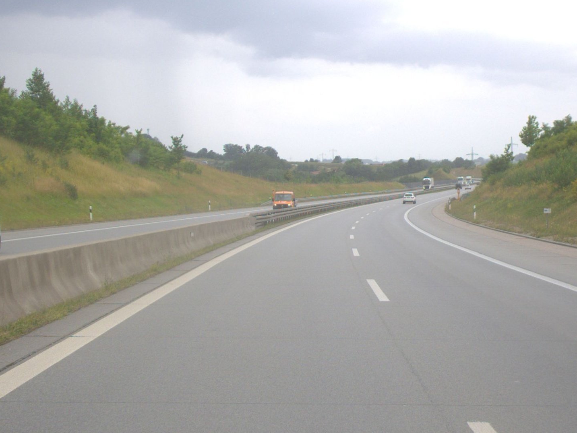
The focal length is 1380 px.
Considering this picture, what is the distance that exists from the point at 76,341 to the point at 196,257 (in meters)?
19.5

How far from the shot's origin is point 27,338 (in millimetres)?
15045

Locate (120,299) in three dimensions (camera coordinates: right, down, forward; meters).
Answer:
(-2.55, 1.26, 21.03)

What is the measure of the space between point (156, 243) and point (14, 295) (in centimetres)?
1361

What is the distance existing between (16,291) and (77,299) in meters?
2.81

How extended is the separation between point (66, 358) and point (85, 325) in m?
3.33

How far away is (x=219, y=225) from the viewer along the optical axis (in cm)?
4565

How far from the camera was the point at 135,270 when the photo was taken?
85.3ft

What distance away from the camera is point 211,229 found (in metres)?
42.9

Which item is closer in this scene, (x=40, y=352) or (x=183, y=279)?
(x=40, y=352)

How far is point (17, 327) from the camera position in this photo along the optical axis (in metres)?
15.5

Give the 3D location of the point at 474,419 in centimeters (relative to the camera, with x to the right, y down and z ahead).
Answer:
(132, 143, 975)

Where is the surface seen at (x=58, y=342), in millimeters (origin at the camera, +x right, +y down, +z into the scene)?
(-2454, 1336, 14790)

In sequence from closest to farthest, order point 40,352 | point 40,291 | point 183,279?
point 40,352 → point 40,291 → point 183,279

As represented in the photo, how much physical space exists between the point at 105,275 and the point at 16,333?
7.87m

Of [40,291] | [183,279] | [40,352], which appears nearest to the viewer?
[40,352]

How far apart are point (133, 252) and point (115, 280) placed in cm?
341

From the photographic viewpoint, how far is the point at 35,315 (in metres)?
17.0

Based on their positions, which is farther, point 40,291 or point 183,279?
point 183,279

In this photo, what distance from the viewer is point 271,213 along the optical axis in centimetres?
7129

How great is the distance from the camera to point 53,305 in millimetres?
18388

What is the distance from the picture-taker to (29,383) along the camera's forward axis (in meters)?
11.5
